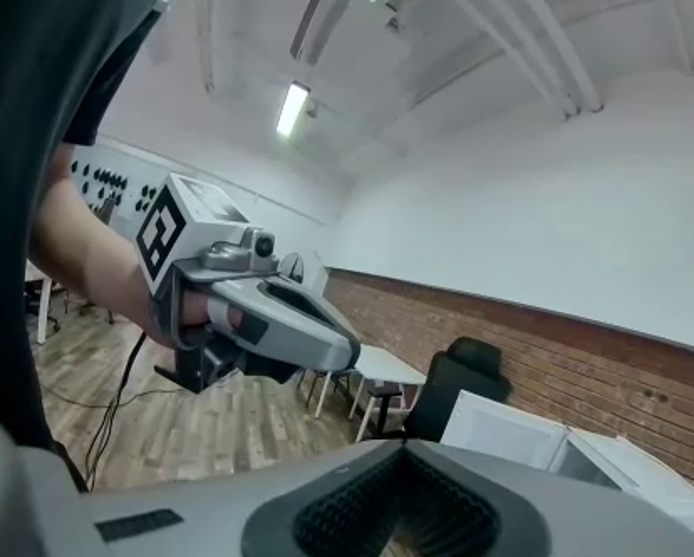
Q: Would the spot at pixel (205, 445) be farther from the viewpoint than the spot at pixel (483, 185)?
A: No.
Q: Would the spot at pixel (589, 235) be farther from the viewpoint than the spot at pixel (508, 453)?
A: Yes.
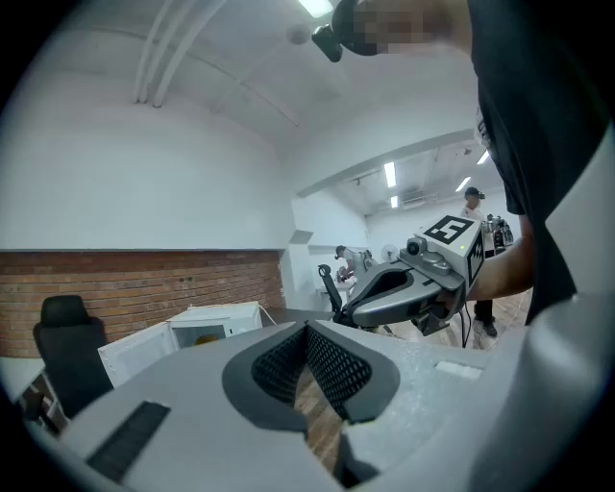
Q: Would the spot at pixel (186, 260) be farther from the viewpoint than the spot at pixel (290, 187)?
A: No.
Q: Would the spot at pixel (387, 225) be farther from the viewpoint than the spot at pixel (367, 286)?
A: Yes.
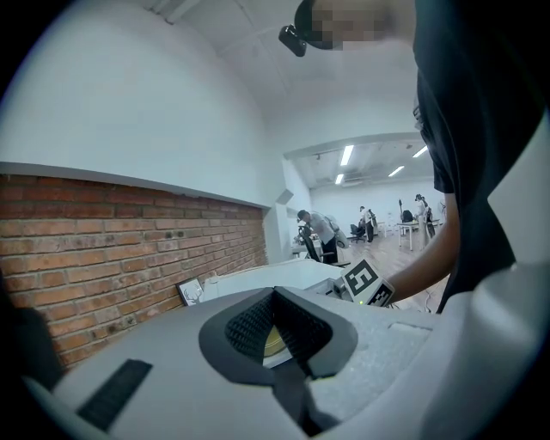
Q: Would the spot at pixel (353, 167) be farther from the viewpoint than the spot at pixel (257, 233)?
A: Yes.
